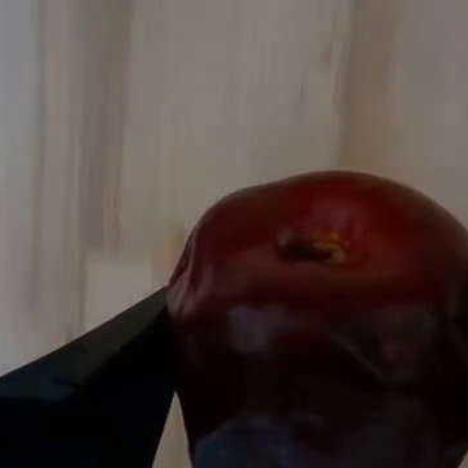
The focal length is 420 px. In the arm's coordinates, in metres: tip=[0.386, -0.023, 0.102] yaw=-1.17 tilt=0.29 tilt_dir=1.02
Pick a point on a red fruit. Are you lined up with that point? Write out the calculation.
Red fruit: pixel (319, 358)
Going straight down, the gripper lands at: (330, 311)
Error right in the picture: about 0.000 m
Error up in the picture: about 0.001 m
Picture right, in the arm's axes = (cos(yaw), sin(yaw)) = (cos(-1.17), sin(-1.17)) = (0.390, -0.921)
Picture up, in the arm's axes = (-sin(yaw), cos(yaw)) = (0.921, 0.390)
Move = error right * picture right + error up * picture up = 0.000 * (0.390, -0.921) + 0.001 * (0.921, 0.390) = (0.001, 0.000) m
Goal = tip + move = (0.386, -0.023) + (0.001, 0.000) = (0.387, -0.023) m
Distance to move = sqrt(0.001^2 + 0.000^2) = 0.001 m
Lined up (within 0.02 m)? 0.001 < 0.02, so yes
